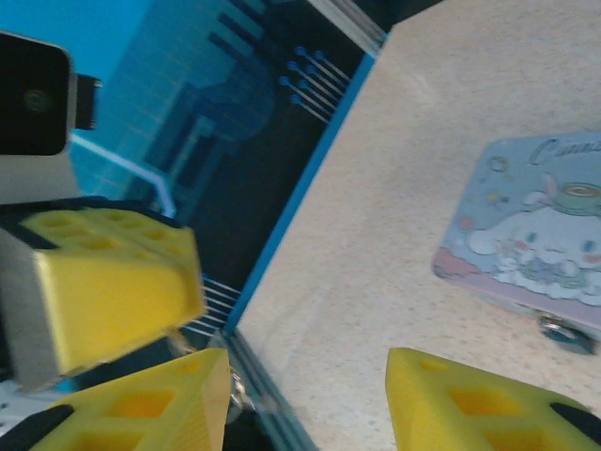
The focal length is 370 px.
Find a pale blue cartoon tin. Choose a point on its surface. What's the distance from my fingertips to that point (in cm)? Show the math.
Where the fingertips would meet: at (307, 365), depth ≈ 9.3 cm
Pale blue cartoon tin: at (520, 244), depth ≈ 25.5 cm
Forward = object depth - fingertip depth = 25.5 - 9.3 = 16.2 cm
Right of the fingertips ≈ 15.1 cm
Down from the fingertips ≈ -2.4 cm
Straight-line distance = sqrt(forward^2 + right^2 + down^2) = sqrt(16.2^2 + 15.1^2 + (-2.4)^2) = 22.3 cm
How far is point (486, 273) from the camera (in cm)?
26.6
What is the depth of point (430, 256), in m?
0.41
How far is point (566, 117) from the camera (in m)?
0.35
